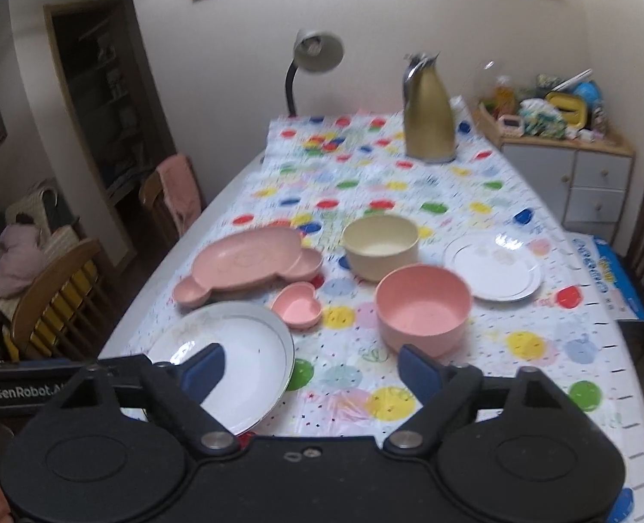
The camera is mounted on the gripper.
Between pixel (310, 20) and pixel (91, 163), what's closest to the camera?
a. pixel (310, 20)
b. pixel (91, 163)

a

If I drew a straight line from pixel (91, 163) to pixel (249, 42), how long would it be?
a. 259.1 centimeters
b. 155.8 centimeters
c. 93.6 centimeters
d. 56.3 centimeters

b

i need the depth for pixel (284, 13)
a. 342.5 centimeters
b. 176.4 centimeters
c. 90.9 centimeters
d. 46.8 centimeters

c

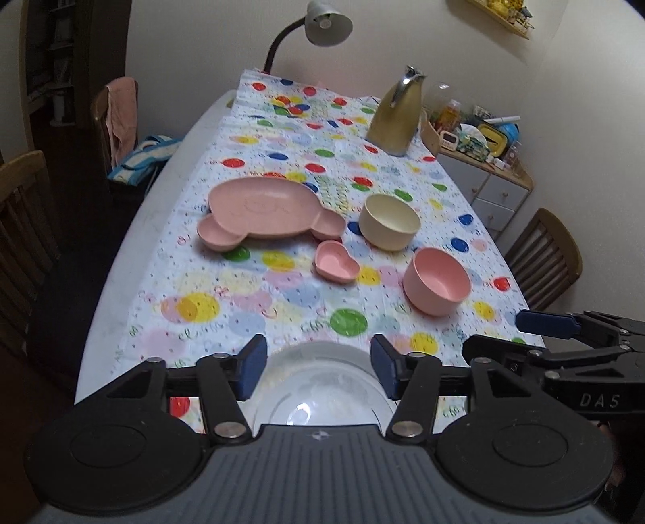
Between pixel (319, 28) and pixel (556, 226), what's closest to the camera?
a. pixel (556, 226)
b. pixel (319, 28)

b

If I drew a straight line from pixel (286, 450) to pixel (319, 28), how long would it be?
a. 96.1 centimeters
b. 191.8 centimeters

a

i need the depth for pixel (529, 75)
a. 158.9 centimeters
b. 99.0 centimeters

b

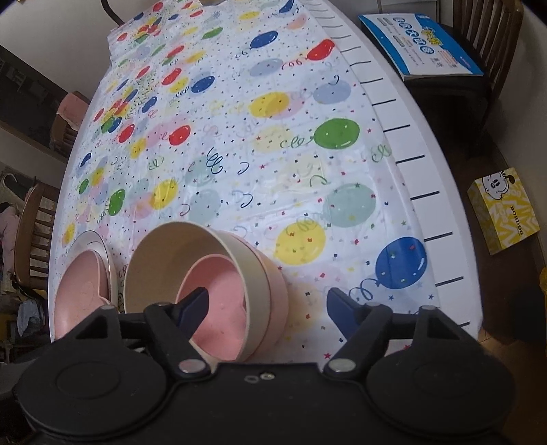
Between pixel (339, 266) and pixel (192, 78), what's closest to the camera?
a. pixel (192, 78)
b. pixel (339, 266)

b

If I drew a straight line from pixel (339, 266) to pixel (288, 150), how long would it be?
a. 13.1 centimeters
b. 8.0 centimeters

a

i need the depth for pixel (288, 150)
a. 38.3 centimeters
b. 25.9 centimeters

b

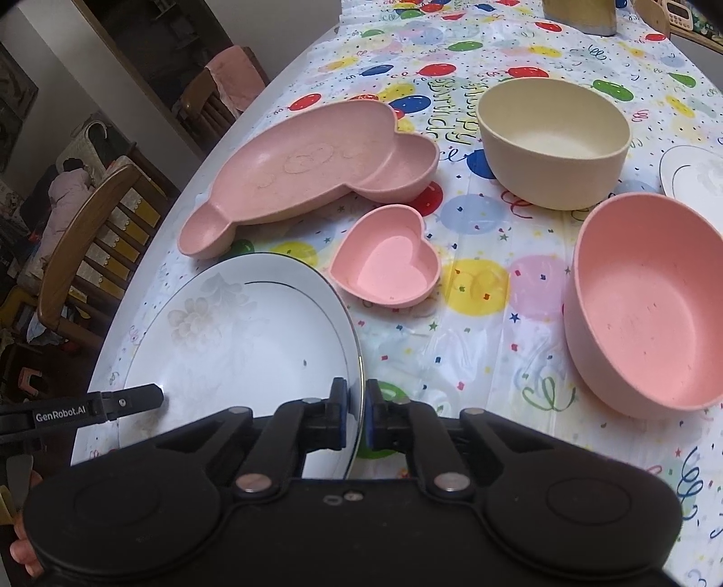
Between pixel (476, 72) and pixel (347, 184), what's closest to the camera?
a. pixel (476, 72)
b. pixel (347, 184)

b

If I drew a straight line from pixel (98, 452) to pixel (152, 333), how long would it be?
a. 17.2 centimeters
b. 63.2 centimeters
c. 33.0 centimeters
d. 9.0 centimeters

a

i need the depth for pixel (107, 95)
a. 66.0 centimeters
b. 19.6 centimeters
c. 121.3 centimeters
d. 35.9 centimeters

c

